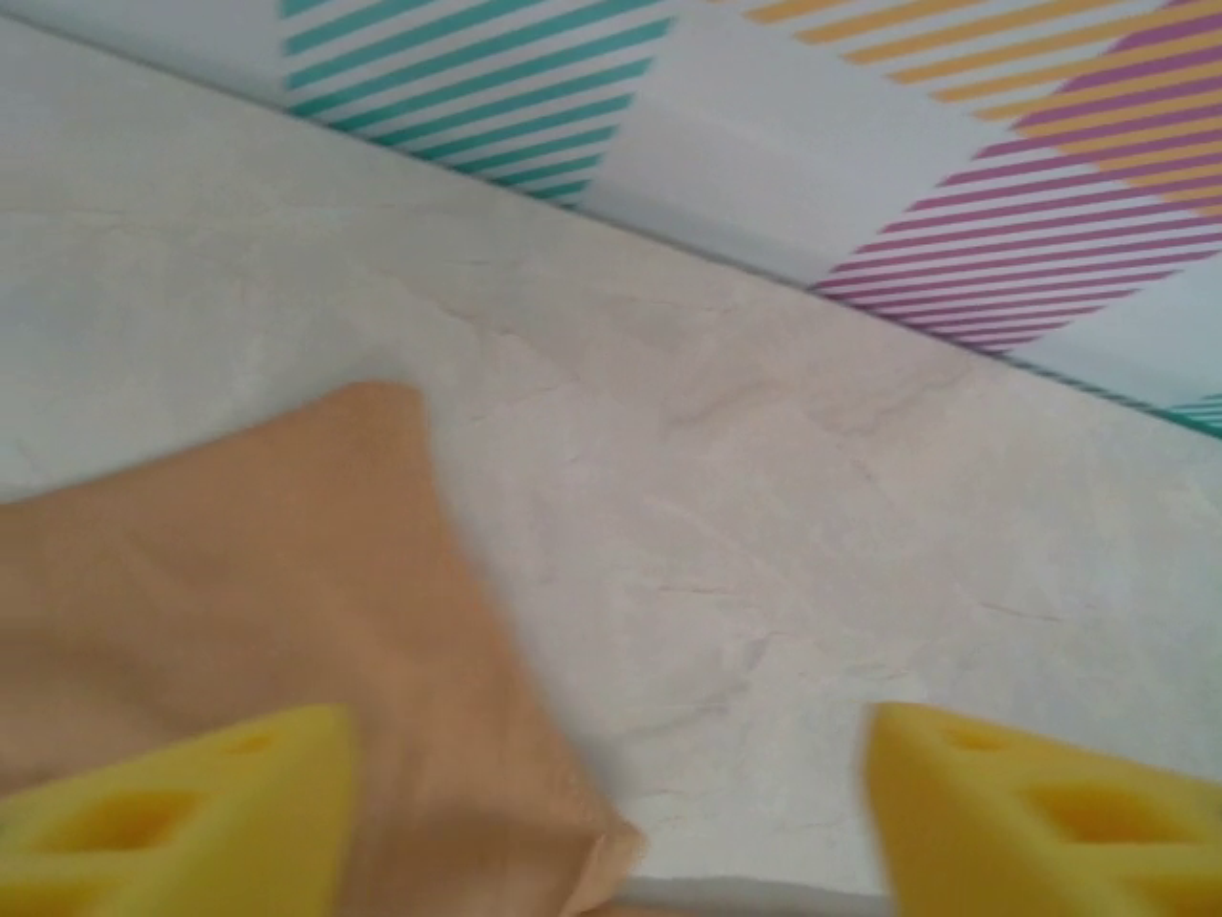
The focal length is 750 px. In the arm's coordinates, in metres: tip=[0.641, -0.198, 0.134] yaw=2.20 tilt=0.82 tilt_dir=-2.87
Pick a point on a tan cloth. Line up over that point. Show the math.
Tan cloth: at (270, 568)
Where the gripper would land: (459, 719)
Offset right in the picture ≈ -0.046 m
Offset up in the picture ≈ 0.035 m
Picture right, in the arm's axes = (cos(yaw), sin(yaw)) = (cos(2.20), sin(2.20)) = (-0.589, 0.808)
Picture up, in the arm's axes = (-sin(yaw), cos(yaw)) = (-0.808, -0.589)
Move = offset right × picture right + offset up × picture up = -0.046 × (-0.589, 0.808) + 0.035 × (-0.808, -0.589) = (-0.001, -0.058) m
New position = tip + move = (0.641, -0.198) + (-0.001, -0.058) = (0.640, -0.256) m
Distance to move = √((-0.001)² + (-0.058)²) = 0.058 m
Lined up before moving (within 0.02 m)? 0.058 ≥ 0.02, so no
